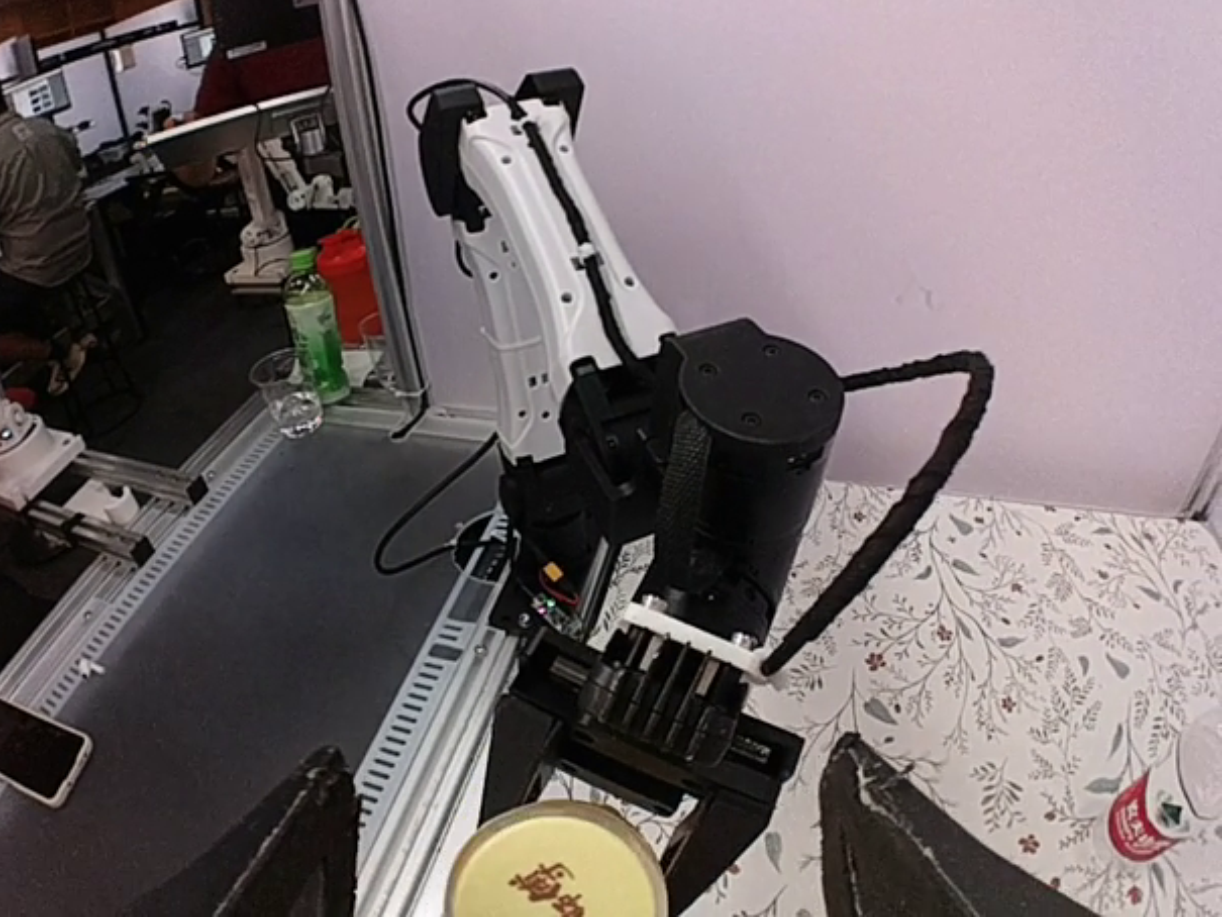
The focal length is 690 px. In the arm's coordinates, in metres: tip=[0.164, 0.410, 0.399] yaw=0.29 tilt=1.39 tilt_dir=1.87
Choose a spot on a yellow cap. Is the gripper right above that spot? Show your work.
Yellow cap: at (550, 857)
Where the gripper would land: (587, 785)
Error right in the picture: about -0.005 m
Error up in the picture: about -0.013 m
Picture right, in the arm's axes = (cos(yaw), sin(yaw)) = (cos(0.29), sin(0.29)) = (0.958, 0.286)
Picture up, in the arm's axes = (-sin(yaw), cos(yaw)) = (-0.286, 0.958)
Move = error right * picture right + error up * picture up = -0.005 * (0.958, 0.286) + (-0.013) * (-0.286, 0.958) = (-0.001, -0.014) m
Goal = tip + move = (0.164, 0.410) + (-0.001, -0.014) = (0.163, 0.396) m
Length of the move = sqrt((-0.001)^2 + (-0.014)^2) = 0.014 m
Lined up (within 0.02 m)? 0.014 < 0.02, so yes
